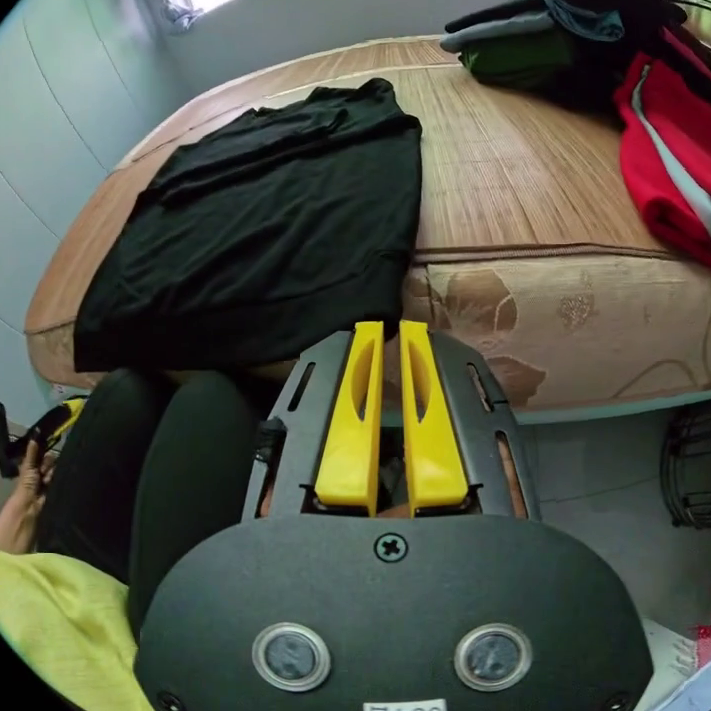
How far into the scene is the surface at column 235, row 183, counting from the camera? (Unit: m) 0.430 m
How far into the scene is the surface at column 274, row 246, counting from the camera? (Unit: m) 0.320 m
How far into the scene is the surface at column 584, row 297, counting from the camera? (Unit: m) 0.209 m
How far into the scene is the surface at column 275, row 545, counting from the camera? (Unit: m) 0.049 m
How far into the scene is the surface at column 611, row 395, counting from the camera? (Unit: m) 0.253 m
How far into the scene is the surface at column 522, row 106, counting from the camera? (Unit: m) 0.372 m
